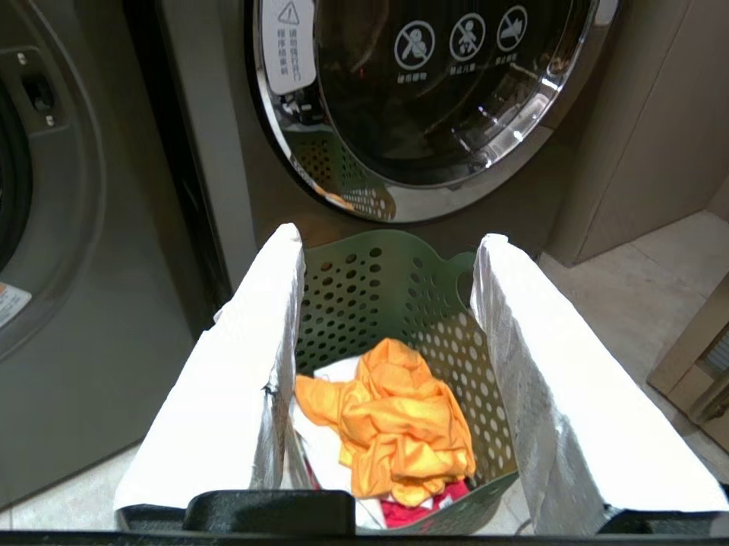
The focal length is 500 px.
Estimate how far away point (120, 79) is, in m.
0.473
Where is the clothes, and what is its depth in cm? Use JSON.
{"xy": [390, 425], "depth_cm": 64.1}
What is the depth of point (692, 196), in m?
1.153
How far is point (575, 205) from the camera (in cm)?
101.4
